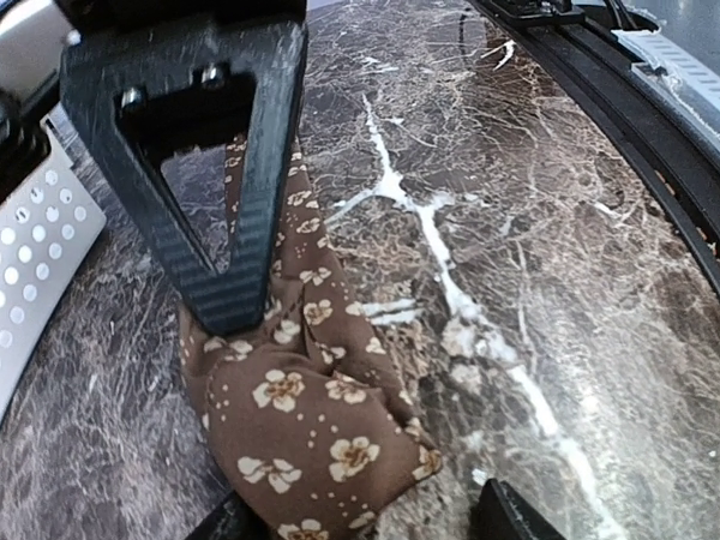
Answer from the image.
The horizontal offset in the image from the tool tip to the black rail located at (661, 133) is 151 millimetres right.
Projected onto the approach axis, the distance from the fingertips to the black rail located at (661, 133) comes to 119 millimetres.
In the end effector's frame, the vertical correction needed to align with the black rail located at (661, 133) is 94 millimetres up.
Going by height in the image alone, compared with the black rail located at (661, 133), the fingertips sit lower.
